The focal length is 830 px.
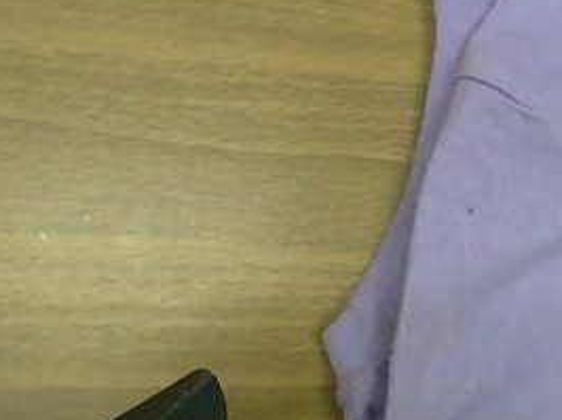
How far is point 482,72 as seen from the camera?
246mm

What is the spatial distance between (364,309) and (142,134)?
79 mm

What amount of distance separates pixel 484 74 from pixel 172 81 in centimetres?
9.1

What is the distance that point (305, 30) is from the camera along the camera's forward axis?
24.9 centimetres

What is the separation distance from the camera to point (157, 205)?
24.1 cm

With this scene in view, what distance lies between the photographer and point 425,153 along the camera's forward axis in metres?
0.245

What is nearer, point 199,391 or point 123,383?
point 199,391

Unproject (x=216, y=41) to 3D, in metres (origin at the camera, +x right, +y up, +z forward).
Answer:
(-0.017, 0.047, 0.247)

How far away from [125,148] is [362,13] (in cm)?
7.9

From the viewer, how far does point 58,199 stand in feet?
0.788

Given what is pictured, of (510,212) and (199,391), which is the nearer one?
(199,391)

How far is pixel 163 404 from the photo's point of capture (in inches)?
5.11

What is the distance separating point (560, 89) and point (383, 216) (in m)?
0.067

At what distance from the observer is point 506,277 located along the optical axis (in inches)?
9.50

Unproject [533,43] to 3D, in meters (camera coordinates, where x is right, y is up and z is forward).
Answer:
(0.077, 0.051, 0.248)

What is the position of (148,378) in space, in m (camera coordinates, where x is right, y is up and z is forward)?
(-0.036, -0.047, 0.235)

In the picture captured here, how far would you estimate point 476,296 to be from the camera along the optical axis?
0.241 metres

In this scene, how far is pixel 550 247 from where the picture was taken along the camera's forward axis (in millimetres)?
243

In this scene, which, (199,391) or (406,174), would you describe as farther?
(406,174)

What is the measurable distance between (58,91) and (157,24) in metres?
0.033

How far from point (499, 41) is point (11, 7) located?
0.137 metres
